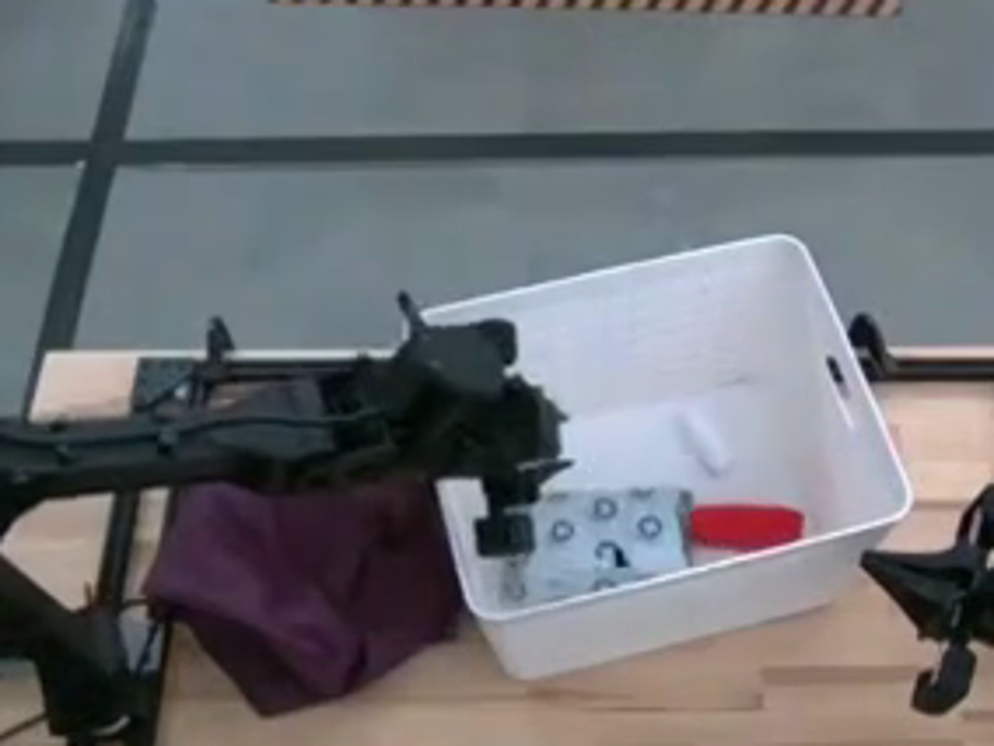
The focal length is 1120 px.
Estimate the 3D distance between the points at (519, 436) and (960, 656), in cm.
36.0
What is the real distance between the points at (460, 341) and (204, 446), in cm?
18.2
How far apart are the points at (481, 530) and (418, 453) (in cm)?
10.2
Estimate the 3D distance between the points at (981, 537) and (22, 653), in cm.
75.2
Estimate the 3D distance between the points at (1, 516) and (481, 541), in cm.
33.9
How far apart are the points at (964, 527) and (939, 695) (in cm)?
17.4
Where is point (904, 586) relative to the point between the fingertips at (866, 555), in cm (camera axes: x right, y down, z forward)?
2.6, 2.4, -1.4
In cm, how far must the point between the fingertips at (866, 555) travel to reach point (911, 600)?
5.0
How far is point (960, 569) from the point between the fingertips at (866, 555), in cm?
7.2
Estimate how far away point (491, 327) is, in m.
0.852
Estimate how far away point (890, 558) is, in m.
0.871
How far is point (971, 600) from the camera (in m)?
0.851
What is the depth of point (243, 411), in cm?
74.0
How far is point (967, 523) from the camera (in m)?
0.930
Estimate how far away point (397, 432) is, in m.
0.760
